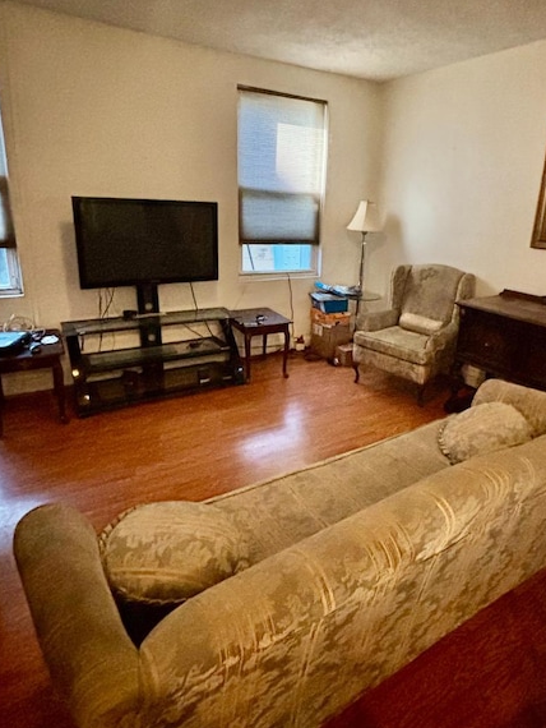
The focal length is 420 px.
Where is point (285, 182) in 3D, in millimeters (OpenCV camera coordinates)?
(127, -1696, 3793)

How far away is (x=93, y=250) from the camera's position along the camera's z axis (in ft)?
10.2

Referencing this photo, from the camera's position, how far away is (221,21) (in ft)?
8.67

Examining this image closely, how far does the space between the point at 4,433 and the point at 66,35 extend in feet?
8.64

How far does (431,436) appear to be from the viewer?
190cm

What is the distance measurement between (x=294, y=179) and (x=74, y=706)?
153 inches

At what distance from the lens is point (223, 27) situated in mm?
2743

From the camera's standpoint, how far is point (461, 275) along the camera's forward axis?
129 inches

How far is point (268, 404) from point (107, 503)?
135 cm

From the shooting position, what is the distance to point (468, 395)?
3287mm

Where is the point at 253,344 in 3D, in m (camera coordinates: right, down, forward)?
(-0.17, -0.22, 4.16)

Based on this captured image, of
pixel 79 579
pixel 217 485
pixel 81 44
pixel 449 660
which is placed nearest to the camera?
pixel 79 579

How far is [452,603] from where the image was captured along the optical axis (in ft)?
4.04

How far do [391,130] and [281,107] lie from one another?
1106 millimetres

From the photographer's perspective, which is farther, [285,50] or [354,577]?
[285,50]

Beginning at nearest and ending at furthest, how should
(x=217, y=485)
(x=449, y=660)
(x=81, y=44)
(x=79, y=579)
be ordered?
(x=79, y=579) → (x=449, y=660) → (x=217, y=485) → (x=81, y=44)

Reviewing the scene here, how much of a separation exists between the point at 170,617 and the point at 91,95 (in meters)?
3.38

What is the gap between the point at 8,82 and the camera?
2.76 metres

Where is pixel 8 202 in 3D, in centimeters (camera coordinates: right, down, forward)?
(-177, -111, 299)

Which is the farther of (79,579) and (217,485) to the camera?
(217,485)

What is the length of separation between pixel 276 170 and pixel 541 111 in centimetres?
213

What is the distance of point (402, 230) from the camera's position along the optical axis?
3.94 m

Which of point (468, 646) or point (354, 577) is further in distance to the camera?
point (468, 646)
